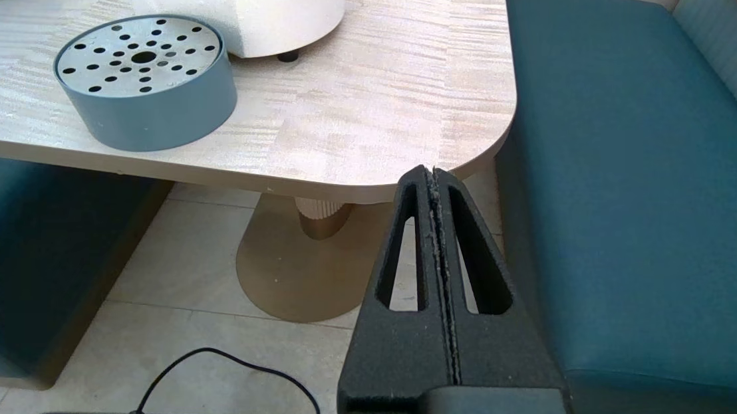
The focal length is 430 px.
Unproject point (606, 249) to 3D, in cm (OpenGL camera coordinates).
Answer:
(37.0, -6.6, -65.1)

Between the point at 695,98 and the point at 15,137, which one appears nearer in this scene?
the point at 15,137

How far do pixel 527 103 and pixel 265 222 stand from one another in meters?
0.72

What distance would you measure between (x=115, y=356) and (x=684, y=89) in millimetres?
1390

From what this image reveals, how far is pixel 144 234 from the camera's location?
3.774 feet

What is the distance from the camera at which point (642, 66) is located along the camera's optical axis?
0.98 metres

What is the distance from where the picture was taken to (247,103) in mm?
379

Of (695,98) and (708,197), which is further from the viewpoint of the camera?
(695,98)

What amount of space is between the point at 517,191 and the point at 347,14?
496mm

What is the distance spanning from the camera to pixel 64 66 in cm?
33.1

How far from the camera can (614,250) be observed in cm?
65.0

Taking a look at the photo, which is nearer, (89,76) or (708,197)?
(89,76)

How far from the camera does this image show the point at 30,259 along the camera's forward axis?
2.596 ft

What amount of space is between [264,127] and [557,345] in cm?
48.9

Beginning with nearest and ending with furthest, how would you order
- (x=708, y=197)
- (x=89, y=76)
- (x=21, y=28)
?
1. (x=89, y=76)
2. (x=21, y=28)
3. (x=708, y=197)

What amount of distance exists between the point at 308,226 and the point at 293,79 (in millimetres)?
735

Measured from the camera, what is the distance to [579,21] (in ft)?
3.67

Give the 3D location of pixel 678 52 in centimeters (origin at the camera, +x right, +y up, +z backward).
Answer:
(77.1, 38.4, -102.4)

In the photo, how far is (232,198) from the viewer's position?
48.90 inches

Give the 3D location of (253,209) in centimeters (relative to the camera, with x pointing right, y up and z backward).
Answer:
(-31.4, -0.7, -121.2)

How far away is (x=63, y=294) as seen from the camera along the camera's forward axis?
890 millimetres

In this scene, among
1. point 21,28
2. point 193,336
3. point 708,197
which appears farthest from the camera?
point 193,336

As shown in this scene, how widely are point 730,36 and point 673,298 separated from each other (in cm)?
82.2
